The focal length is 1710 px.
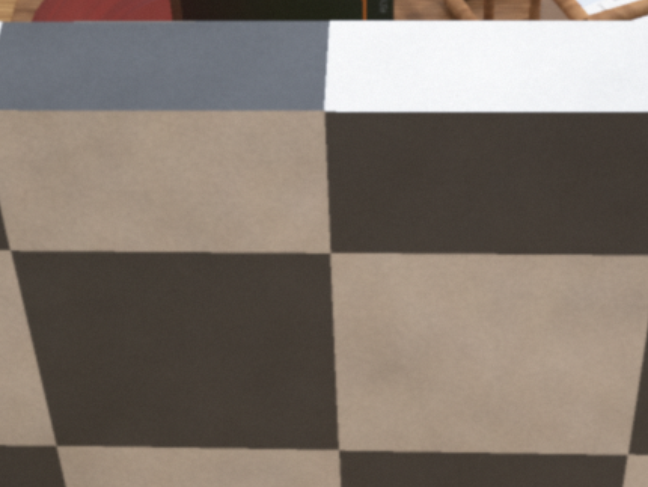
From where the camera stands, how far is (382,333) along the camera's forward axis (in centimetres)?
27.2

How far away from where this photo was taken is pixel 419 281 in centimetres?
26.3

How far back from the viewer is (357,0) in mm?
718

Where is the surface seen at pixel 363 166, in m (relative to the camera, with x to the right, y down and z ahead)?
(0.006, -0.011, 0.246)

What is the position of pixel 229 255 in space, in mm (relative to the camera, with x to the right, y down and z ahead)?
(-14, 2, 261)

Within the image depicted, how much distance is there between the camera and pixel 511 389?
0.281 meters

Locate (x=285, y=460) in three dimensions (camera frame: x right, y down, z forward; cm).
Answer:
(-0.7, 3.8, 29.7)

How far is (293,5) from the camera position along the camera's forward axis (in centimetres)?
71.2

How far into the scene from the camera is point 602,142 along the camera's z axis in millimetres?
241

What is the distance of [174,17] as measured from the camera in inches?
29.15

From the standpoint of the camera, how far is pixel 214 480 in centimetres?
30.2

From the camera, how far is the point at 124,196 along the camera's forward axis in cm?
25.2
